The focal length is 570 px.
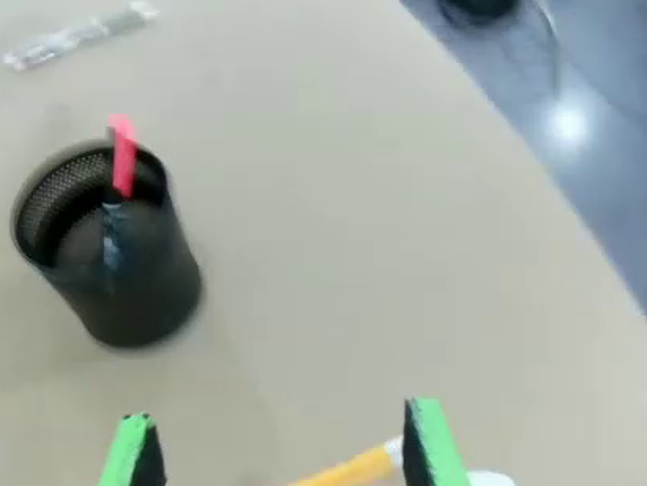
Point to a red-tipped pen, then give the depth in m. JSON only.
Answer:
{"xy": [119, 158], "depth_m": 0.268}

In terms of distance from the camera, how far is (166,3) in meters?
0.498

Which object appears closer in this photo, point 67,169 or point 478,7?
point 67,169

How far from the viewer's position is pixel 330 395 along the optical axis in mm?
311

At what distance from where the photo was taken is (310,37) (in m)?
0.466

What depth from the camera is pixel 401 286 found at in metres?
0.347

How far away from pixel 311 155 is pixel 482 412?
8.10 inches

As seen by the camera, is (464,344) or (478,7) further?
(478,7)

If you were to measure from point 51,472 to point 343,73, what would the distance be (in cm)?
35.4

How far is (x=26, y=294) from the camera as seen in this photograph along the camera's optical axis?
1.110ft

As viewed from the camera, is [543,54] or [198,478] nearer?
[198,478]

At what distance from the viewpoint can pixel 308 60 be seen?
450 mm

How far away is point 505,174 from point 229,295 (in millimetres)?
210

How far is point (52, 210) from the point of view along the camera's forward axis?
28.0cm

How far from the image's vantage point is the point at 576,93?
5.531 feet

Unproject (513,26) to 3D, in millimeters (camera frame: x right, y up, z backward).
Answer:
(669, 765, -1841)

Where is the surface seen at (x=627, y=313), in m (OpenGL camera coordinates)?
(0.201, -0.041, -0.340)

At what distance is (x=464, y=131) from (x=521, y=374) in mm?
185
